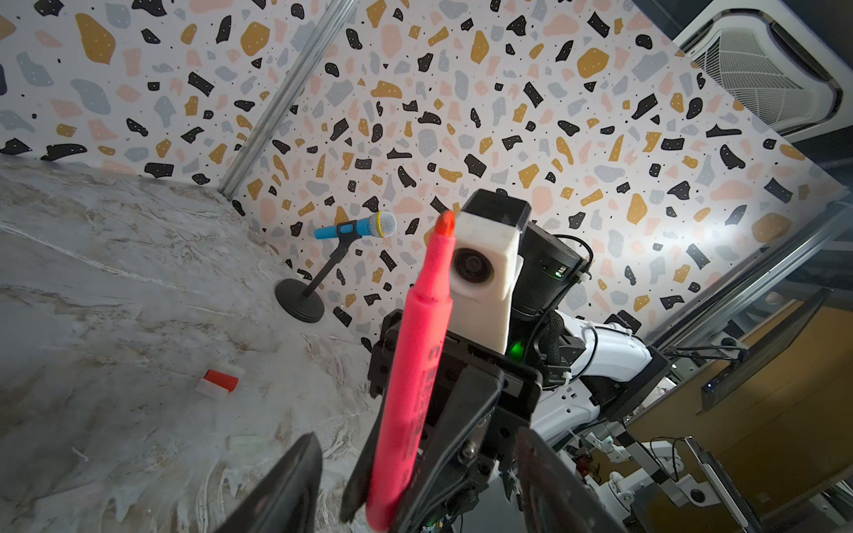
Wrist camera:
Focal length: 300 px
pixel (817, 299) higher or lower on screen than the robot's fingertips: higher
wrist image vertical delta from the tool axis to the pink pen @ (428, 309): 0.039 m up
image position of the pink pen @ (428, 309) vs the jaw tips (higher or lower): higher
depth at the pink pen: 0.090 m
